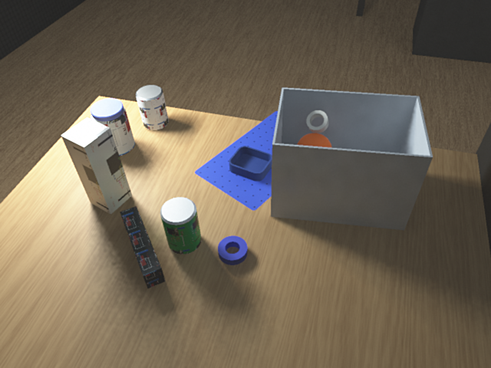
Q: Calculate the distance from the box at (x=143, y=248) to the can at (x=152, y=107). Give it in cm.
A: ~44.9 cm
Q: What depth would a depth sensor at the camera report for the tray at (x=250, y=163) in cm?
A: ~110.2 cm
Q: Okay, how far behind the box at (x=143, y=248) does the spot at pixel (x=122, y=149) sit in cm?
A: ~26.0 cm
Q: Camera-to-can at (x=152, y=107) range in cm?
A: ~115.5 cm
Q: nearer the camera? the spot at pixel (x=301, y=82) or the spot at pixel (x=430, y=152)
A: The spot at pixel (x=430, y=152)
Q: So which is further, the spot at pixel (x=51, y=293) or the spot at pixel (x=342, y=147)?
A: The spot at pixel (x=342, y=147)
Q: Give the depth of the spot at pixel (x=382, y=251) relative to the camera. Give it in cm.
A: ~90.3 cm
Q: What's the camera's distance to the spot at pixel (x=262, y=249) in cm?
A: ~91.6 cm
